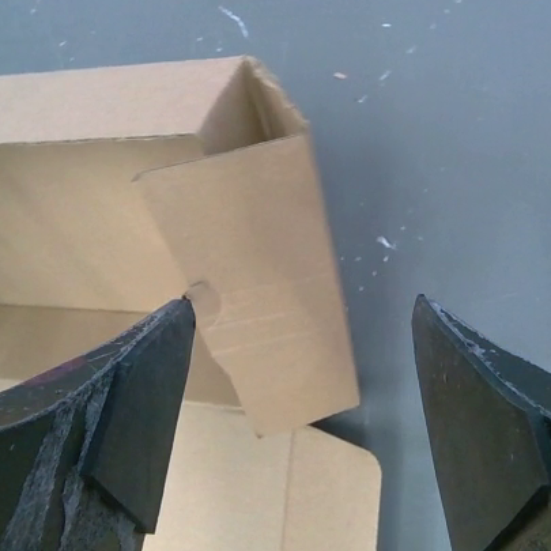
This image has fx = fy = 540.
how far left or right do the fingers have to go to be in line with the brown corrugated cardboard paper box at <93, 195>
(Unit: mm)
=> It comes to 114 mm left.
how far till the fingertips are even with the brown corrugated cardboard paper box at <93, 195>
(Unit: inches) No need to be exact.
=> 5 in in the pointing direction.
